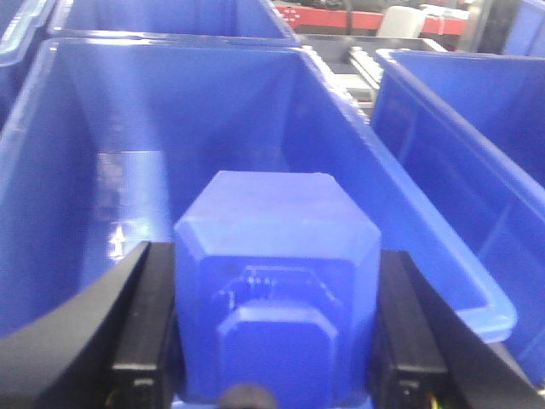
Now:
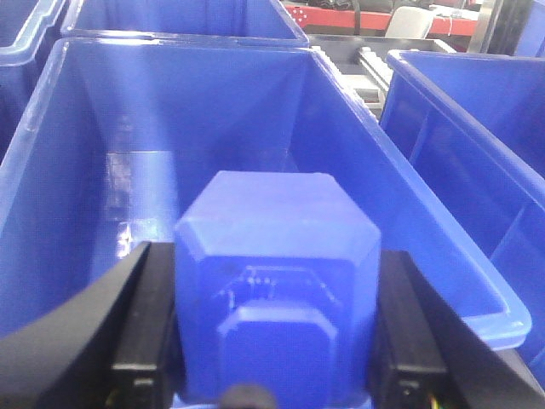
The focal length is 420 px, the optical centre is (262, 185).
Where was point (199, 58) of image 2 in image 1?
[189, 58]
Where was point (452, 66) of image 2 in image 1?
[441, 65]
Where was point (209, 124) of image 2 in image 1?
[199, 124]
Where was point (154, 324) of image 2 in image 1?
on the gripper
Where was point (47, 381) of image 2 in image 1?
on the gripper
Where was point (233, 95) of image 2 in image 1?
[224, 94]
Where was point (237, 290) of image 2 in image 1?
moved
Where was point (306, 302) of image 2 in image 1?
moved
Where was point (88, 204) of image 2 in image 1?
[79, 205]
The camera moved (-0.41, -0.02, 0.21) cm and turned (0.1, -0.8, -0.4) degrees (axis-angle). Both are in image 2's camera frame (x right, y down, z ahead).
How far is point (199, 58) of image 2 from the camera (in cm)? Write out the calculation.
In image 1: (189, 58)
Lens distortion: small
With the camera's turn undone = (189, 58) rotated by (-0.1, 0.8, 0.4) degrees = (196, 59)
Disparity in x = 196 − 199 = -3 px, too small to triangulate
Estimated depth ≈ 57.6 cm
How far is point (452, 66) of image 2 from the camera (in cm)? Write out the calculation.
In image 1: (441, 65)
Lens distortion: small
With the camera's turn undone = (441, 65) rotated by (-0.1, 0.8, 0.4) degrees = (449, 66)
Disparity in x = 449 − 452 = -3 px, too small to triangulate
Estimated depth ≈ 69.5 cm
